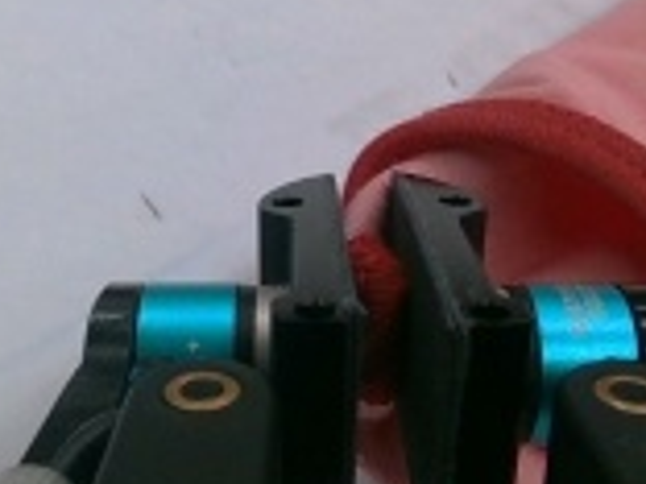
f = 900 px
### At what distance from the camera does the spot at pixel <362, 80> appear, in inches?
Its depth is about 6.9 in.

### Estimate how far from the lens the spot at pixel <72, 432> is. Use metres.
About 0.076 m from the camera.

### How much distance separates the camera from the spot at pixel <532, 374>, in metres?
The camera is 0.084 m from the spot at pixel <532, 374>.

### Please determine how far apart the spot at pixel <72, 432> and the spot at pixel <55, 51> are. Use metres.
Roughly 0.112 m in a straight line.

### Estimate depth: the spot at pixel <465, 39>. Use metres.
Around 0.187 m.

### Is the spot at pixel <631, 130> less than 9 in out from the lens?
yes

